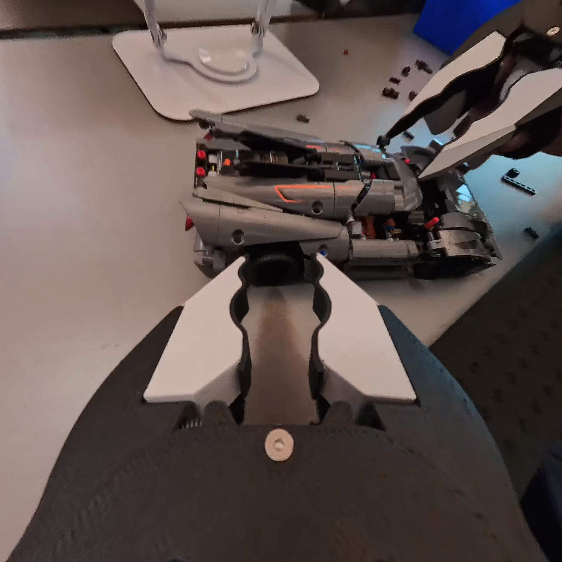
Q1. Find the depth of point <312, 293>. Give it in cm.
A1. 20.5 cm

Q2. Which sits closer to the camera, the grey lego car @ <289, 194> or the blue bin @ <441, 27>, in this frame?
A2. the grey lego car

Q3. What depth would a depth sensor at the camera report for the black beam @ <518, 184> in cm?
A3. 32.5 cm

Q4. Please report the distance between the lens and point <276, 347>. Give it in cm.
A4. 18.1 cm

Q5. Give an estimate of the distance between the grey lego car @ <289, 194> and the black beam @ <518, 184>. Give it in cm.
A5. 37.3 cm

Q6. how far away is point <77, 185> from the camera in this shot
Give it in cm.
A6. 20.3 cm

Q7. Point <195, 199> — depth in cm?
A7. 13.9 cm

